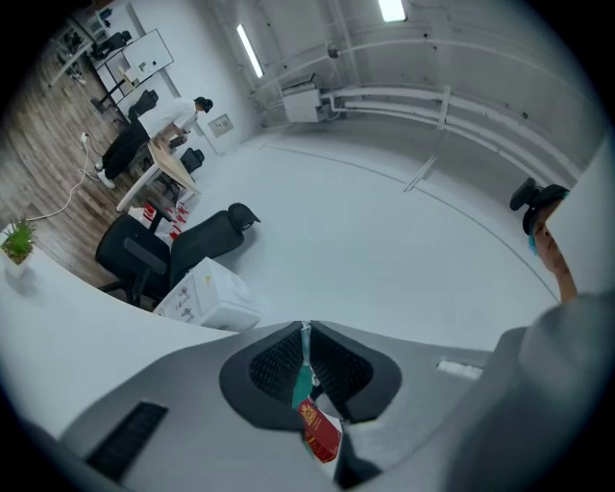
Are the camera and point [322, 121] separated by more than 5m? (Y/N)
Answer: N
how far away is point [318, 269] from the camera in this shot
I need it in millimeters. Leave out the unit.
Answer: 796
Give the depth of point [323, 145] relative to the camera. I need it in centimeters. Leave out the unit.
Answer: 175.2
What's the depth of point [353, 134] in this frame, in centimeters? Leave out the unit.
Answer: 180.5
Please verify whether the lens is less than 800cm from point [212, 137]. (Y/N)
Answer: Y
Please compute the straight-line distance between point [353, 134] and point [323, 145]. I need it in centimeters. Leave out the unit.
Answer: 56.1
